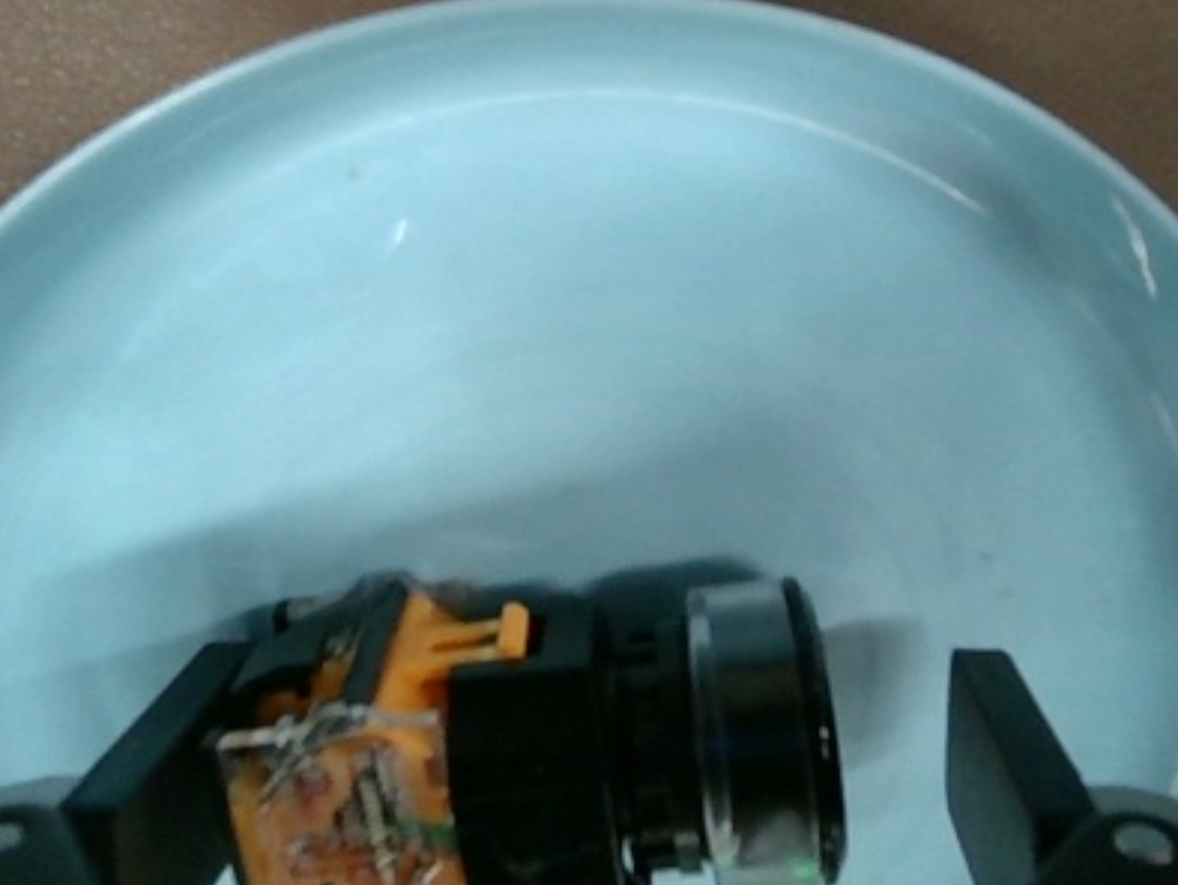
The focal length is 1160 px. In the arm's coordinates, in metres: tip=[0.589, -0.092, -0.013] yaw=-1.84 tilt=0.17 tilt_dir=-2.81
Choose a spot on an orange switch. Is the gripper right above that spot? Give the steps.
Orange switch: pixel (524, 784)
Spot straight below the gripper: (606, 711)
Error right in the image ≈ -0.010 m
Error up in the image ≈ 0.017 m (as if seen from straight overhead; perspective puts the point's pixel below the landing spot)
Image right, in the arm's axes = (cos(yaw), sin(yaw)) = (cos(-1.84), sin(-1.84)) = (-0.266, -0.964)
Image up, in the arm's axes = (-sin(yaw), cos(yaw)) = (0.964, -0.266)
Move = error right × image right + error up × image up = -0.010 × (-0.266, -0.964) + 0.017 × (0.964, -0.266) = (0.019, 0.005) m
Goal = tip + move = (0.589, -0.092) + (0.019, 0.005) = (0.608, -0.087) m
Length of the move = √(0.019² + 0.005²) = 0.01965 m
Lined up (within 0.02 m)? 0.01965 < 0.02, so yes
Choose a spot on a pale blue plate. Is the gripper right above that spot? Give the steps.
Pale blue plate: pixel (608, 264)
Spot straight below the gripper: (606, 711)
Error right in the image ≈ 0.002 m
Error up in the image ≈ 0.069 m
Image right, in the arm's axes = (cos(yaw), sin(yaw)) = (cos(-1.84), sin(-1.84)) = (-0.266, -0.964)
Image up, in the arm's axes = (-sin(yaw), cos(yaw)) = (0.964, -0.266)
Move = error right × image right + error up × image up = 0.002 × (-0.266, -0.964) + 0.069 × (0.964, -0.266) = (0.066, -0.020) m
Goal = tip + move = (0.589, -0.092) + (0.066, -0.020) = (0.655, -0.112) m
Length of the move = √(0.066² + (-0.020)²) = 0.069 m
Lined up (within 0.02 m)? 0.069 ≥ 0.02, so no
